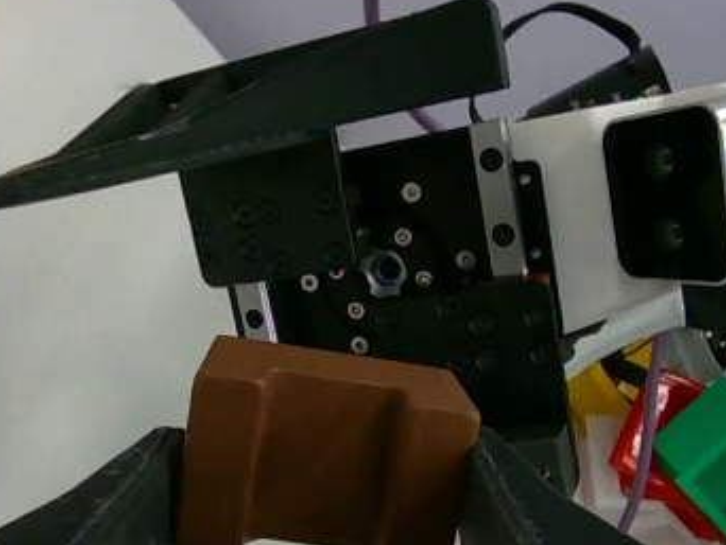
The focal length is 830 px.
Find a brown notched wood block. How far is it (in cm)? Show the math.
Pixel: (315, 448)
Endpoints: (316, 544), (343, 355)
Apparent size = √((343 - 316)² + (544 - 355)²) = 191 px
Real size ≈ 3.7 cm
Distance from the camera = focal length · real size / apparent size = 830 · 3.7 / 191 = 16.1 cm
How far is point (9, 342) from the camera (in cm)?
39.8
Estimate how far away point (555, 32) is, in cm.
71.3
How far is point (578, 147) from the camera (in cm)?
22.8
